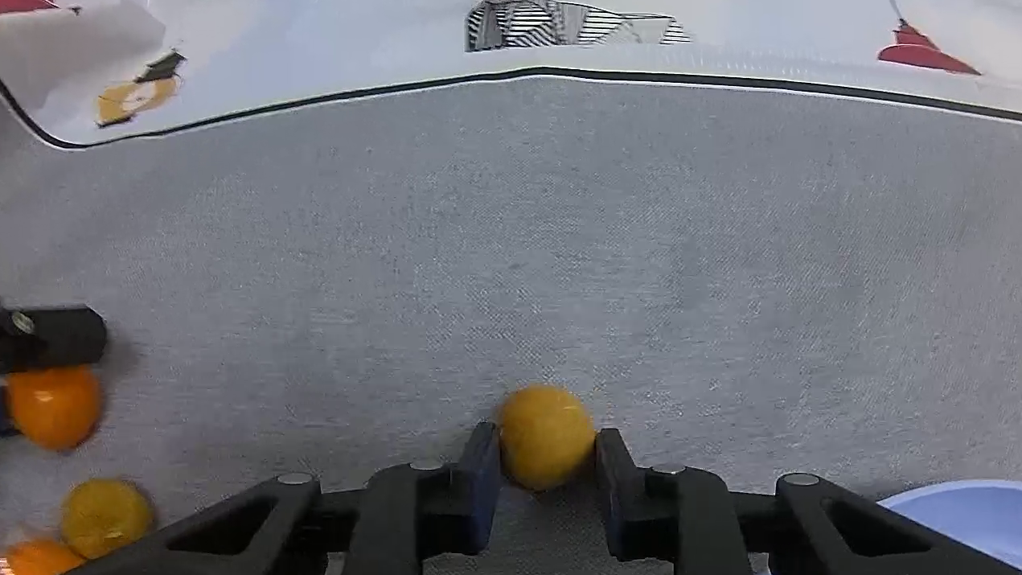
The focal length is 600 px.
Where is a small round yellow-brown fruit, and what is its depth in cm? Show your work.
Position in the image: (547, 429)
Endpoints: (543, 385), (552, 486)
Span in the image = sqrt((552 - 543)**2 + (486 - 385)**2) = 101 px
Physical span ~ 2.5 cm
Depth = focal length * physical span / span in the image = 600 * 2.5 / 101 = 14.9 cm
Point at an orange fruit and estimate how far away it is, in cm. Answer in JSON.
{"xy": [52, 404], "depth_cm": 14.5}
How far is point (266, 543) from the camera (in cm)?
7.1
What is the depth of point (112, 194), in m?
0.238
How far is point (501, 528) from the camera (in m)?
0.151
